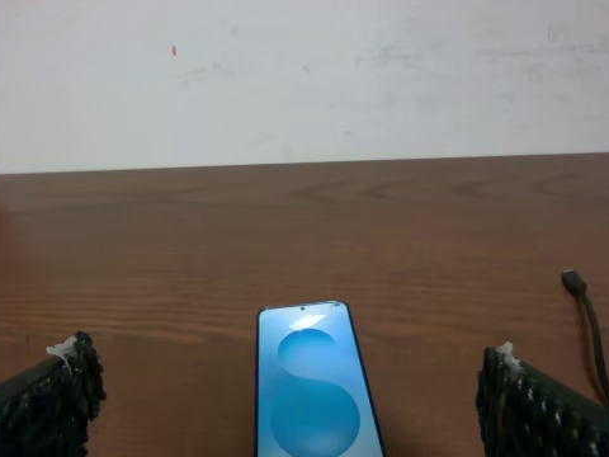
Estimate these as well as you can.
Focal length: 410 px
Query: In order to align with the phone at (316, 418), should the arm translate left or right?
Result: Should be right.
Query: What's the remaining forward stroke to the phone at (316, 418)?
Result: It's 101 millimetres.
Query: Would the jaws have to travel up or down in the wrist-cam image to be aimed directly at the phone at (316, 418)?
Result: Down, toward the phone at (316, 418).
